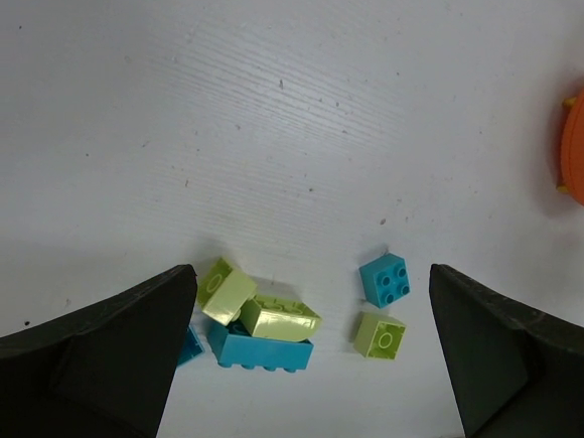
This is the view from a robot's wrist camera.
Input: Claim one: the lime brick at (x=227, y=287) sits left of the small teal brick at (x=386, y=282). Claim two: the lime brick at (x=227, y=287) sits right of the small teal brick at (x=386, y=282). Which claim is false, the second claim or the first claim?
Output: The second claim
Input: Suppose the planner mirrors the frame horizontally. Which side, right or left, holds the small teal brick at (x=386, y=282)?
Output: Left
